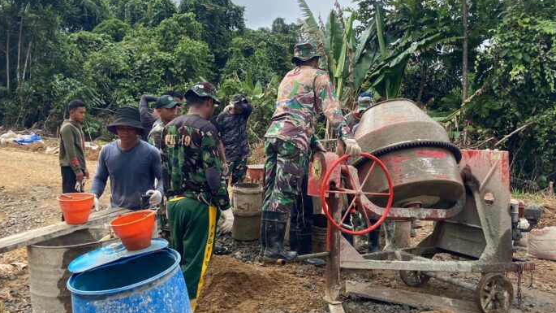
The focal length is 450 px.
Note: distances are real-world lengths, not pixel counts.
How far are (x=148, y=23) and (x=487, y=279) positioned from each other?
26171 mm

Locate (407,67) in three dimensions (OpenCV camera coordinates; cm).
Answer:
(340, -233, 1188)

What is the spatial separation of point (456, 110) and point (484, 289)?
722cm

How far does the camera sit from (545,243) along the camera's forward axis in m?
5.47

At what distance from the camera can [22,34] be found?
1847cm

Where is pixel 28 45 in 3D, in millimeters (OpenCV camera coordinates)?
(-10544, -4704, 18607)

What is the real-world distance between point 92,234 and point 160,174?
0.98m

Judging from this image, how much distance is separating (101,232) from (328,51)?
8257 millimetres

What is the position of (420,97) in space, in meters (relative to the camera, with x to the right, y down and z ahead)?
(3.79, -1.56, 12.07)

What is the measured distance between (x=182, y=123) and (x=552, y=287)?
155 inches

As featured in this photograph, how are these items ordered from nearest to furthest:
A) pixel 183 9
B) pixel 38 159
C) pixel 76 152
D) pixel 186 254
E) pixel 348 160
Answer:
pixel 186 254
pixel 348 160
pixel 76 152
pixel 38 159
pixel 183 9

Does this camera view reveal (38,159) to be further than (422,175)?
Yes

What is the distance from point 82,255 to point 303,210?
299 centimetres

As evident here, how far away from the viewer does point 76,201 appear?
2.68 metres

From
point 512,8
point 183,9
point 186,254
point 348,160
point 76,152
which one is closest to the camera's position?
point 186,254

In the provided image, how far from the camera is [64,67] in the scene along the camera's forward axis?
19.2 m

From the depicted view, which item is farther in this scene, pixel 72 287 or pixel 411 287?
pixel 411 287

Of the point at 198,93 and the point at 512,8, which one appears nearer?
the point at 198,93

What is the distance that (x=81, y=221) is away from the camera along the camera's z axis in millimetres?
2753

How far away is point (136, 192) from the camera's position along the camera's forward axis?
12.3ft

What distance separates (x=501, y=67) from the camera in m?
9.71

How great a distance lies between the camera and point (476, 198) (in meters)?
3.85

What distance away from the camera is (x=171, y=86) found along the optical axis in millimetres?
20004
